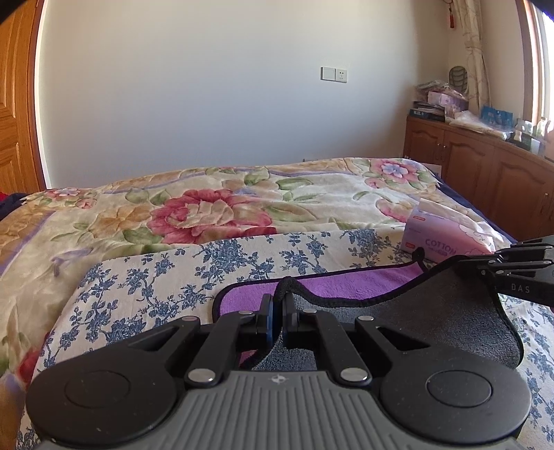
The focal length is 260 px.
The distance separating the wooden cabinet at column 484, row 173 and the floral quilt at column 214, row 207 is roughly 126.2 cm.
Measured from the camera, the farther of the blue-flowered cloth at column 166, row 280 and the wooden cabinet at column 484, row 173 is the wooden cabinet.
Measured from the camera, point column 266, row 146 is 142.5 cm away.
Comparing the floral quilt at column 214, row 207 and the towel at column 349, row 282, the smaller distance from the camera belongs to the towel.
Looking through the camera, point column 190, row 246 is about 36.9 cm away.
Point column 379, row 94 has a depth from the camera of 137.4 cm.
